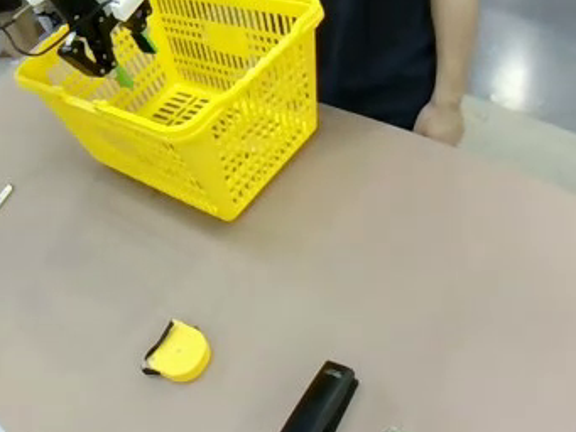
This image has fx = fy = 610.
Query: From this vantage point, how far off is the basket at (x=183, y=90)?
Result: 93.0 centimetres or so.
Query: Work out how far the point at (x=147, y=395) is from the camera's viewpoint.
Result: 60.9 centimetres.
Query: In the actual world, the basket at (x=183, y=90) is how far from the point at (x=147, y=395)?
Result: I get 50.3 centimetres.
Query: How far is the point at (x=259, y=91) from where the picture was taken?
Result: 64.2 centimetres, roughly.
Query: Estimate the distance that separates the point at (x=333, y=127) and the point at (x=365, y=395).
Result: Just about 37.7 centimetres.
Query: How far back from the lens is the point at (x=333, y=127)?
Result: Close to 80.7 centimetres.
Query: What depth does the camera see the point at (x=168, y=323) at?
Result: About 66.5 centimetres.
